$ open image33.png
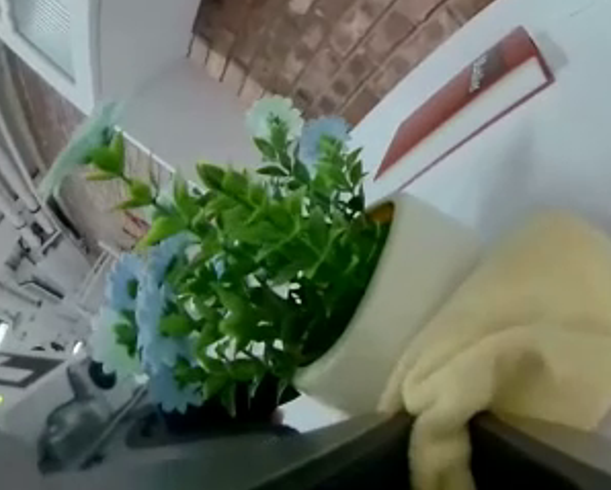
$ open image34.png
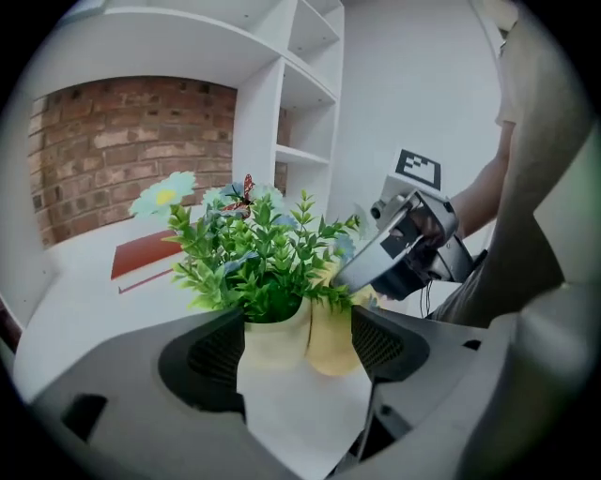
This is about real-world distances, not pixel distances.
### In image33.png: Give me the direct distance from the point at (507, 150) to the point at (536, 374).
~21.9 cm.

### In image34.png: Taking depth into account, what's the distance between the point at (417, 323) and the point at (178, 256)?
~36.2 cm.

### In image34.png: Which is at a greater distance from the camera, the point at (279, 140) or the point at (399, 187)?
The point at (279, 140).

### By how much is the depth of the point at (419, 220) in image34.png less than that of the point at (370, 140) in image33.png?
52.5 cm.

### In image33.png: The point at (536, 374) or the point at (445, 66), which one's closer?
The point at (536, 374).

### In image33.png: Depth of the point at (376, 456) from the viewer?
~7.5 cm.

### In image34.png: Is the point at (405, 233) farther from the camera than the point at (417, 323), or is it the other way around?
The point at (405, 233).

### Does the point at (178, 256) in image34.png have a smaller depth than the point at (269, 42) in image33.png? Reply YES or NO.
YES.

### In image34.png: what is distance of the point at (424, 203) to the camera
~10.7 cm.

